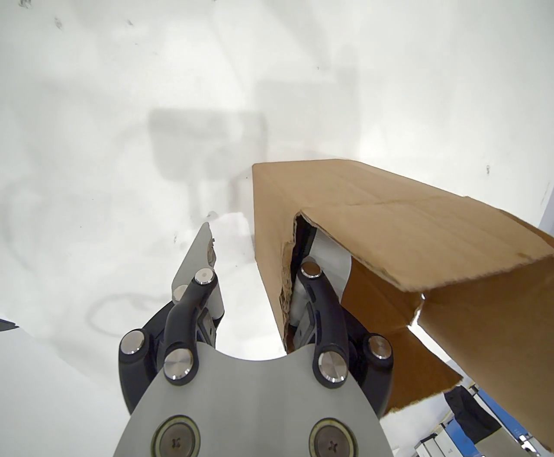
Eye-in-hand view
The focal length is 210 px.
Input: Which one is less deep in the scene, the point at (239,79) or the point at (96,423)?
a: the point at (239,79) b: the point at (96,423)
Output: a
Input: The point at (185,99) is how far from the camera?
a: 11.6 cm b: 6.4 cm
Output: a
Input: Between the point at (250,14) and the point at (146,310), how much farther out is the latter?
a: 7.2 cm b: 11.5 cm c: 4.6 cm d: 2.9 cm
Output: a
